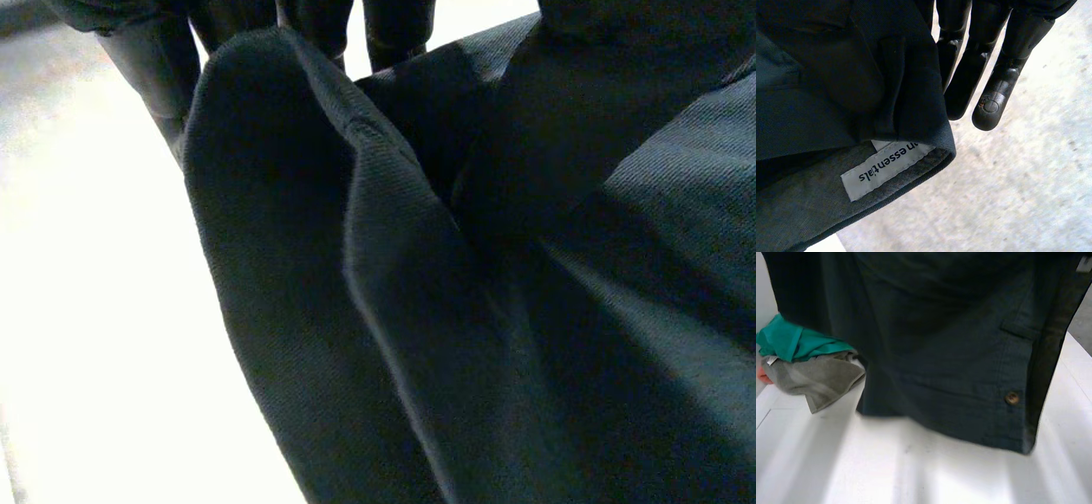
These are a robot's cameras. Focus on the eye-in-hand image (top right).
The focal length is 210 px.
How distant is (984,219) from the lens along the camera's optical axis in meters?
0.681

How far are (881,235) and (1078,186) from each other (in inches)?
26.70

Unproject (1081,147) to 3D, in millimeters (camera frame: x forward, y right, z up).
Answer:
(688, 536, -79)

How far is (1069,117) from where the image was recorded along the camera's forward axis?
706mm

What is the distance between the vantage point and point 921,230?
69.6 cm

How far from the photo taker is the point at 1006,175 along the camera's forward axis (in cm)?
69.6

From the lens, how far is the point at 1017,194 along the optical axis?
0.684m

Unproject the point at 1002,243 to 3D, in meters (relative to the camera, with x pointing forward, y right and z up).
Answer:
(0.665, 0.260, -0.388)

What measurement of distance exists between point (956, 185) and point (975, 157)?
0.117m

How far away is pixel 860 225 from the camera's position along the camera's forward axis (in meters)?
0.719

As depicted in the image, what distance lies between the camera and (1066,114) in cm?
70.9

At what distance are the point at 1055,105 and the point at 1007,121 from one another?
17.7 cm

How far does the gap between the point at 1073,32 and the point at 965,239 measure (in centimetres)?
83.3

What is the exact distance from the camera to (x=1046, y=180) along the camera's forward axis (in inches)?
26.85

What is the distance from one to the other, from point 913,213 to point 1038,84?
63.2 cm

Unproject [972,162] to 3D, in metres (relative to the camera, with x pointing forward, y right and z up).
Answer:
(0.713, 0.172, -0.134)

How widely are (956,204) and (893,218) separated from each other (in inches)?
8.82

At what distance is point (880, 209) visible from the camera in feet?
2.363
